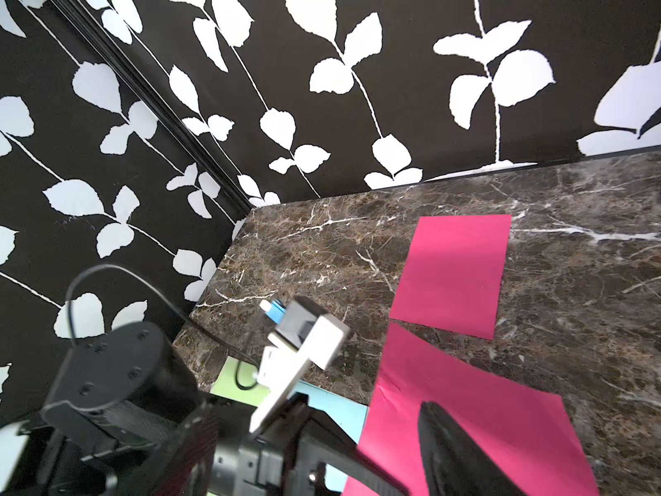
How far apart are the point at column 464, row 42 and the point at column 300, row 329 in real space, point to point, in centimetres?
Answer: 45.8 centimetres or so.
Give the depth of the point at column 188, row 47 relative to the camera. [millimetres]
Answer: Approximately 582 millimetres.
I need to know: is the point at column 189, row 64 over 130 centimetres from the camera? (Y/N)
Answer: N
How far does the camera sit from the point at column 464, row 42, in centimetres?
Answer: About 42.5 centimetres from the camera.
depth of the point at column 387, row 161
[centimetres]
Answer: That's 64.7 centimetres.
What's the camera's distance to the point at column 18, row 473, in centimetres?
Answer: Maybe 16.5 centimetres.
